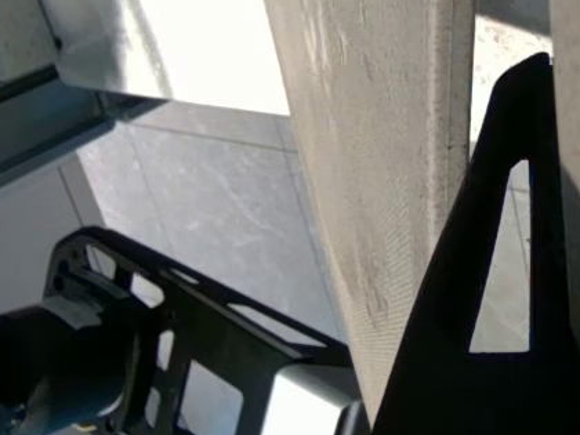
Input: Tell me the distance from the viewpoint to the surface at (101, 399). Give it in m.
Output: around 0.677 m
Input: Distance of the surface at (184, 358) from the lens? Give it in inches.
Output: around 26.3 in
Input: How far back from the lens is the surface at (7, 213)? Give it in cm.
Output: around 249.1 cm
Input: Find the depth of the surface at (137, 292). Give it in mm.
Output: around 693 mm
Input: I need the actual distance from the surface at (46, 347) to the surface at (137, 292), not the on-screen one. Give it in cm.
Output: around 7.5 cm
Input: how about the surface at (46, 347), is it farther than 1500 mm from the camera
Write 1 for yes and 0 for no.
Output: 0
